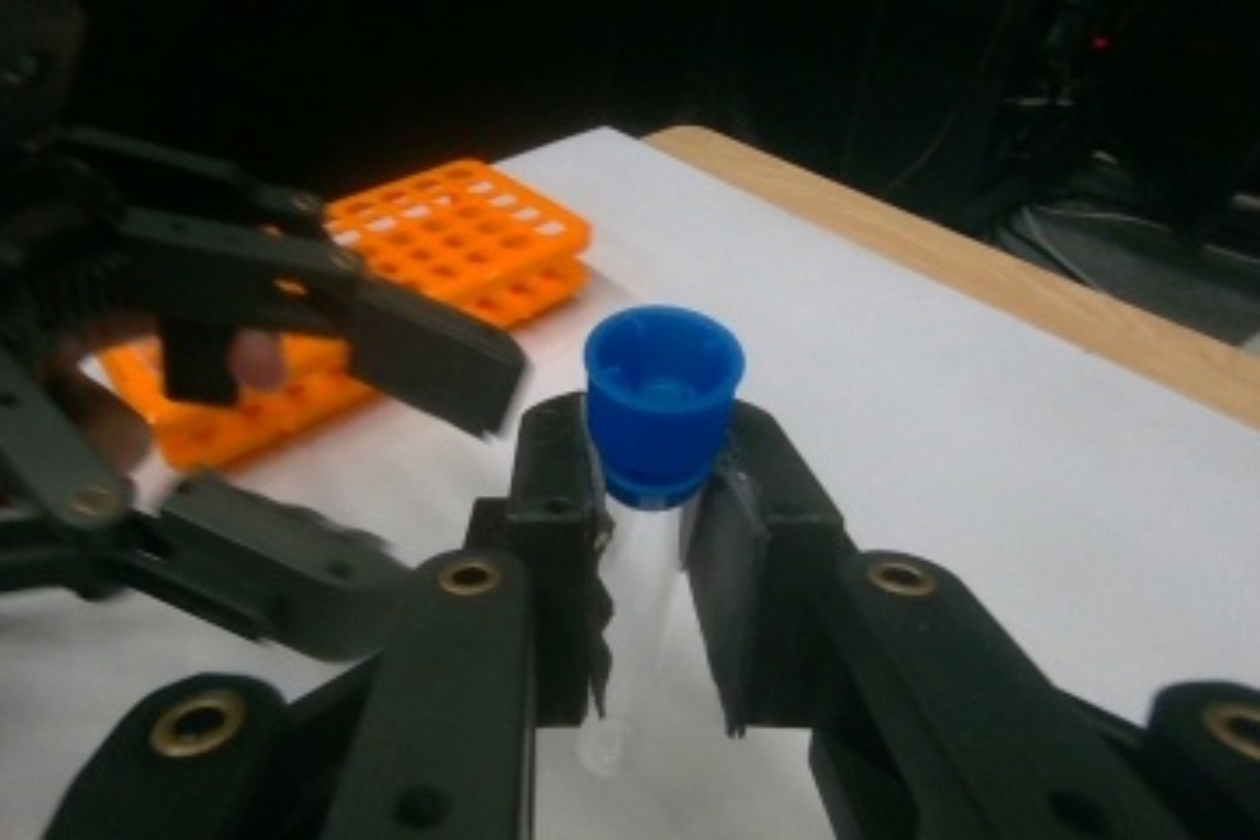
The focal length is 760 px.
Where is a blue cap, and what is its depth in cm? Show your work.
Position in the image: (663, 358)
Endpoints: (586, 407), (729, 407)
Span in the image = 729 − 586 = 143 px
Physical span ≈ 1.3 cm
Distance = focal length × physical span ÷ span in the image = 760 × 1.3 ÷ 143 = 6.9 cm
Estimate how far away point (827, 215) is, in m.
0.545
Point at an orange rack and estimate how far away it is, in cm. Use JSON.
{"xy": [467, 236], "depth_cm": 40.8}
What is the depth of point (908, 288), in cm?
44.1
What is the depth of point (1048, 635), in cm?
27.4
